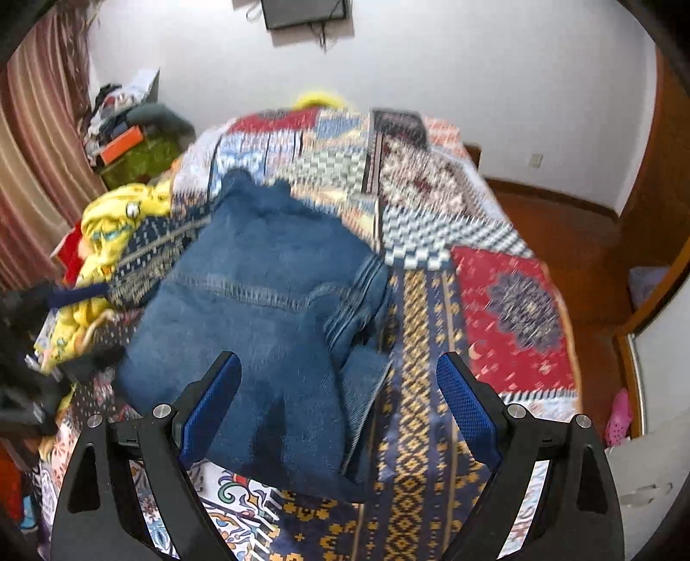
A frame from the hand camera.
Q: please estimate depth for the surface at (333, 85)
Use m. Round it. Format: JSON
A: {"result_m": 1.03}
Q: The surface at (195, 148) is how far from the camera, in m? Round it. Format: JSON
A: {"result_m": 0.54}
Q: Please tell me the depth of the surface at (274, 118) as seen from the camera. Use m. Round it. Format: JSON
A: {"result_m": 0.60}
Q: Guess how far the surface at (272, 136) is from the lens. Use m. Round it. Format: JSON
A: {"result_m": 0.56}
